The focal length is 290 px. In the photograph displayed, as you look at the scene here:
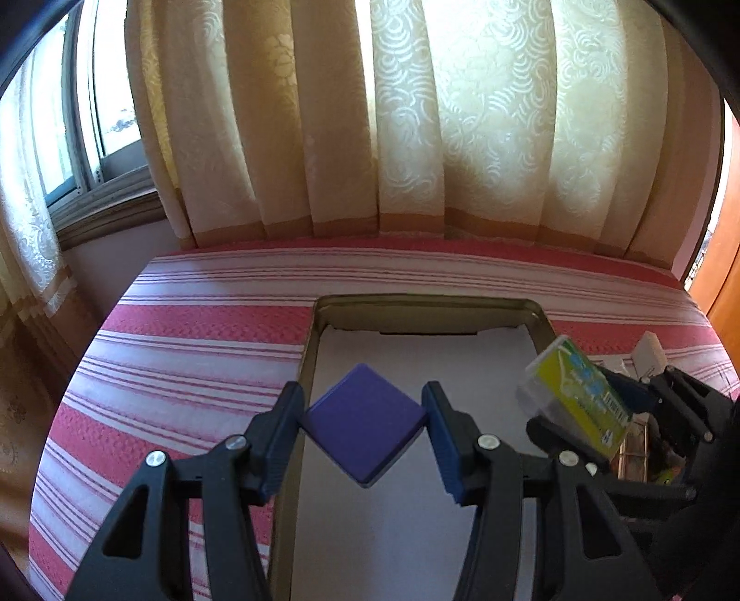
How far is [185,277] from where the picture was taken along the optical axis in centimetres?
33.8

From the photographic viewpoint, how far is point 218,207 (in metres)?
0.35

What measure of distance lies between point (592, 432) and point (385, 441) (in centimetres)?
10.9

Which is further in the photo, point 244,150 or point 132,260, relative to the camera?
point 132,260

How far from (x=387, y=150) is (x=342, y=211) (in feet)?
0.35

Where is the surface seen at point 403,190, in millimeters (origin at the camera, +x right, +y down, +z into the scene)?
(54, -160, 331)

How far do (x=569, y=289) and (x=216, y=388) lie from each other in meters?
0.44

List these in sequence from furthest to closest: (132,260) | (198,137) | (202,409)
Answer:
(132,260) > (198,137) > (202,409)

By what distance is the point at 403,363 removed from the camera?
22.9cm

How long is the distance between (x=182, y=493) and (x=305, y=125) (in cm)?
34.2

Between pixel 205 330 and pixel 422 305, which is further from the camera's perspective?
pixel 205 330

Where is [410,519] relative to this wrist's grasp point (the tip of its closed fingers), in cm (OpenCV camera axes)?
(3.0, 9.2, 1.1)

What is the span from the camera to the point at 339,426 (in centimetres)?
10.2

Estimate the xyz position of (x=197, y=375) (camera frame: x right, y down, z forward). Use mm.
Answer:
(-152, 54, 225)

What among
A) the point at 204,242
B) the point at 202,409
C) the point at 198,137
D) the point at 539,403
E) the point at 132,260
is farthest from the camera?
the point at 132,260

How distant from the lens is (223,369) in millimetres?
231

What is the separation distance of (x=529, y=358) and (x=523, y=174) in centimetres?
25.3

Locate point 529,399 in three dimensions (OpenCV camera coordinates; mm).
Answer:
(87, 43, 124)

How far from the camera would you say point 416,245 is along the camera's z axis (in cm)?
37.6

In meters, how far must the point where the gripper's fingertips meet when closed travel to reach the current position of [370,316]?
0.12

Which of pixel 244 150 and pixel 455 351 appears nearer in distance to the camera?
pixel 455 351

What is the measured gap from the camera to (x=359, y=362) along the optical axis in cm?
22.9

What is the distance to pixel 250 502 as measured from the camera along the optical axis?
6.4 centimetres

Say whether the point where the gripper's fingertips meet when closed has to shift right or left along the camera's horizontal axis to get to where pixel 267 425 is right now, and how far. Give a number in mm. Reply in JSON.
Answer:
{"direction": "left", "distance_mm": 32}

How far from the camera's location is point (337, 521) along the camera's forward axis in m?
0.14

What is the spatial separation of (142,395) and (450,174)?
17.70 inches

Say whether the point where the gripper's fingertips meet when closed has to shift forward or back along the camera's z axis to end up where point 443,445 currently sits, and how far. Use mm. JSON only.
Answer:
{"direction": "back", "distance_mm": 46}
